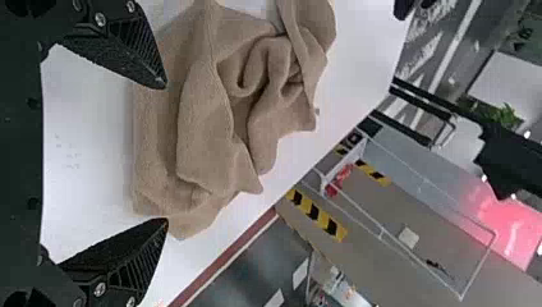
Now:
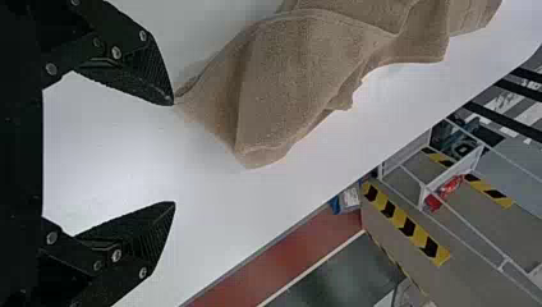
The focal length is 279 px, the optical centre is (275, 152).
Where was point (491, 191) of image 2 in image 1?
[374, 173]
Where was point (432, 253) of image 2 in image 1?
[333, 232]
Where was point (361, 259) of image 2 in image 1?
[277, 239]
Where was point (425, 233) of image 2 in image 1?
[326, 215]
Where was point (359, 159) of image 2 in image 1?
[256, 207]
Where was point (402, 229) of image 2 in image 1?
[308, 214]
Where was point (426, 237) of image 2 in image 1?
[328, 218]
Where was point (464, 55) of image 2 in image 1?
[332, 115]
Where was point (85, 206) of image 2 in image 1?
out of view
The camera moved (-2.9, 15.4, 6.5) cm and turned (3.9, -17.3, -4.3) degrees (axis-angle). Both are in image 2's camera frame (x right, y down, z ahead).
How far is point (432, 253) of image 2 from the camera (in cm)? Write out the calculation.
In image 1: (333, 232)
Lens distortion: small
With the camera's turn undone = (333, 232) rotated by (-3.9, 17.3, 4.3) degrees = (424, 272)
Shift in y = 272 - 253 = 19 px
Pixels from centre = 272 - 152 = 120 px
Depth = (focal length * move down - pixels from centre * move ahead) / shift = (279 * 15.4 - 120 * 6.5) / 19 = (4296.6 - 780) / 19 = 3516.6 / 19 = 185.1 cm
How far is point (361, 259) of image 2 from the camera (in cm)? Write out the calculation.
In image 1: (277, 239)
Lens distortion: small
With the camera's turn undone = (277, 239) rotated by (-3.9, 17.3, 4.3) degrees = (357, 268)
Shift in y = 268 - 259 = 9 px, too small to triangulate
Depth ≈ 349.2 cm
